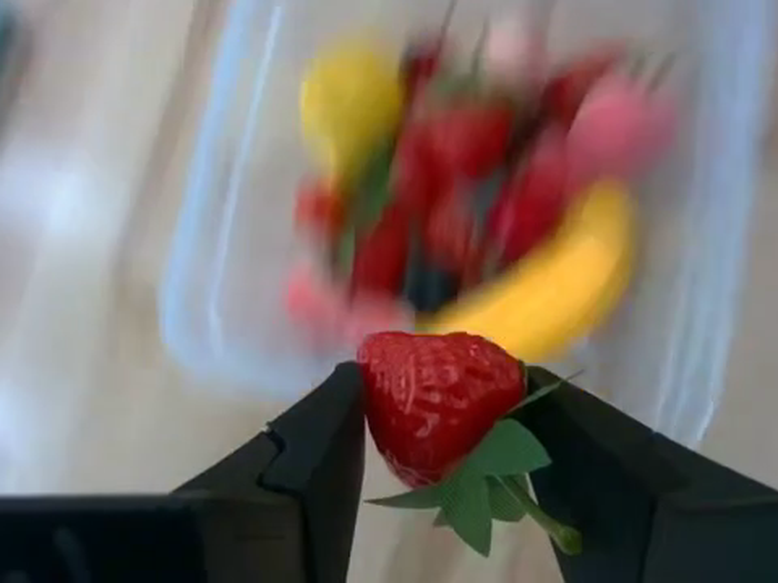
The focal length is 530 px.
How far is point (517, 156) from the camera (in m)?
0.206
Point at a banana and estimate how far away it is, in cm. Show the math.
Position in the image: (535, 310)
Edges: (523, 259), (584, 336)
Apparent size = sqrt((584 - 523)^2 + (336 - 259)^2) = 98 px
Actual size ≈ 3.7 cm
Depth = focal length * actual size / apparent size = 530 * 3.7 / 98 = 20.0 cm
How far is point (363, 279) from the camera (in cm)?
20.7
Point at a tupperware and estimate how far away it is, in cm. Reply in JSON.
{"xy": [650, 361], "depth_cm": 20.5}
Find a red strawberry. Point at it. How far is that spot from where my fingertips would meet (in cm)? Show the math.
Where the fingertips would meet: at (442, 389), depth ≈ 11.0 cm
Red strawberry: at (444, 382), depth ≈ 9.0 cm
Forward = object depth - fingertip depth = 9.0 - 11.0 = -2.0 cm
Right of the fingertips ≈ -0.1 cm
Down from the fingertips ≈ -0.4 cm
Distance = sqrt(forward^2 + right^2 + down^2) = sqrt((-2.0)^2 + (-0.1)^2 + (-0.4)^2) = 2.0 cm
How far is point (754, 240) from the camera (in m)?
0.203
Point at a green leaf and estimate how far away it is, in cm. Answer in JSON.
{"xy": [509, 454], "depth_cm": 8.7}
